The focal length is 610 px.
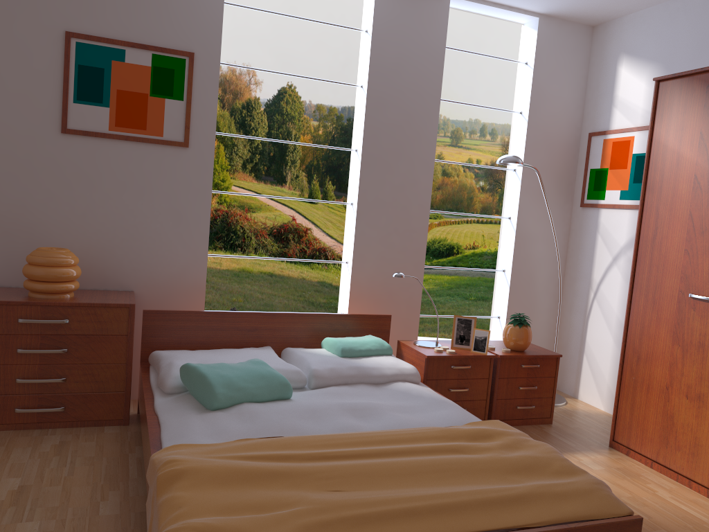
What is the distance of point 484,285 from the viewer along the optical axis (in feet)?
20.2

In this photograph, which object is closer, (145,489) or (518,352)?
(145,489)

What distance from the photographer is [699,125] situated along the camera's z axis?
9.68 feet

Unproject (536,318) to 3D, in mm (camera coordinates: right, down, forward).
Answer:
(1313, 381, 4418)

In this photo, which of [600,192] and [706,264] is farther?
[600,192]

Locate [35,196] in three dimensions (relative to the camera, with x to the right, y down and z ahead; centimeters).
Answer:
(-166, -36, 319)

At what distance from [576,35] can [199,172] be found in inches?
109

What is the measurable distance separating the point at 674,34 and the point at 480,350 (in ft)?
7.27

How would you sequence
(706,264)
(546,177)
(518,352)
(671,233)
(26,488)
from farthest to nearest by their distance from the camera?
(546,177)
(518,352)
(671,233)
(706,264)
(26,488)

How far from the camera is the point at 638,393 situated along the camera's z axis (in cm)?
322

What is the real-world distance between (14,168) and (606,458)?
3.40 m

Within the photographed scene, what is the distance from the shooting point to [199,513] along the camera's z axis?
1.66 m

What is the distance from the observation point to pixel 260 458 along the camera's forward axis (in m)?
2.02

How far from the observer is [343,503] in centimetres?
176

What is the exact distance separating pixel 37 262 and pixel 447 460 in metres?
2.13

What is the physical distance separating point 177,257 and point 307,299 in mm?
2564

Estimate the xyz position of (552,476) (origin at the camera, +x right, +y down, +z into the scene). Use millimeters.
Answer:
(680, 722, 2104)

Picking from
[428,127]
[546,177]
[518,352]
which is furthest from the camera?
[546,177]

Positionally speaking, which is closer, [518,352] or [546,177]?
[518,352]

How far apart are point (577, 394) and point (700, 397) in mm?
1431

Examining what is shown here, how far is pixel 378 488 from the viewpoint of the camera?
1902 mm

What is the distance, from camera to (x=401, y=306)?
402cm

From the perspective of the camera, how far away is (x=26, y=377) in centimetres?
290
